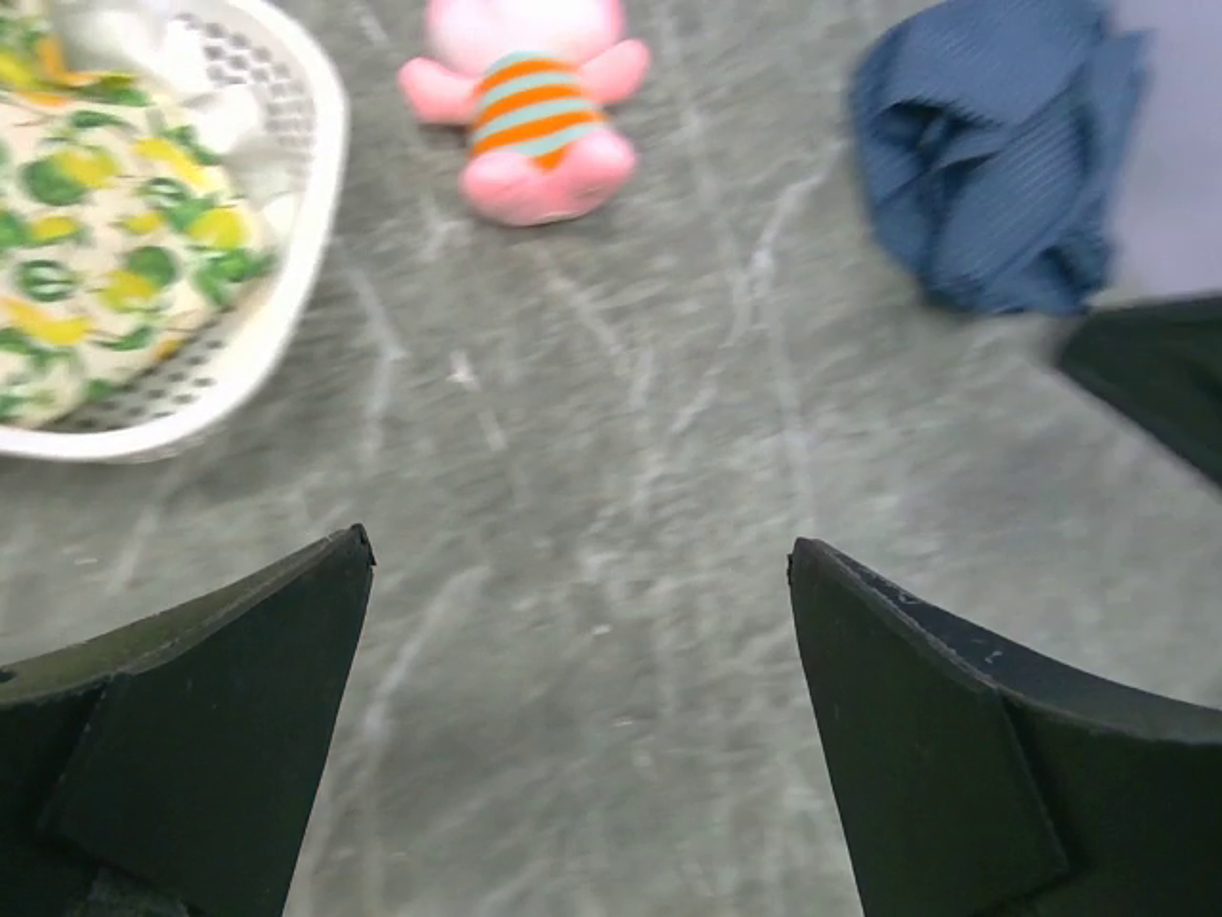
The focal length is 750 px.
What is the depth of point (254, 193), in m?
0.368
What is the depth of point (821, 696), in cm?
12.9
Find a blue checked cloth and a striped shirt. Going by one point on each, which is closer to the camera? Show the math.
Blue checked cloth: pixel (995, 106), depth ≈ 50.5 cm
Striped shirt: pixel (537, 113), depth ≈ 41.1 cm
Comparison: 41.1 < 50.5
Closer to the camera: striped shirt
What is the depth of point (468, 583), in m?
0.385
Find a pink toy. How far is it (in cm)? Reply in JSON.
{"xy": [527, 71], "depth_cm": 41.6}
